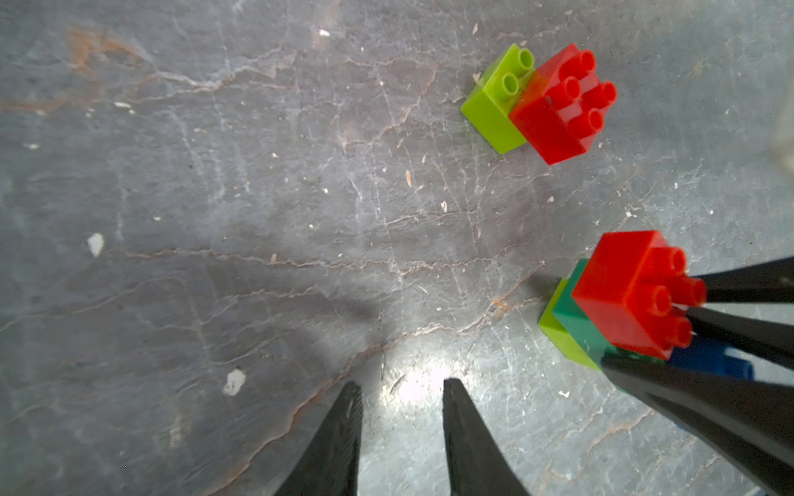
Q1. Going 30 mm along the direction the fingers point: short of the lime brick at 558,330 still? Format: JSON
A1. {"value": true}

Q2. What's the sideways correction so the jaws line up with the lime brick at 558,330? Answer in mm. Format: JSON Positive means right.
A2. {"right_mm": 79}

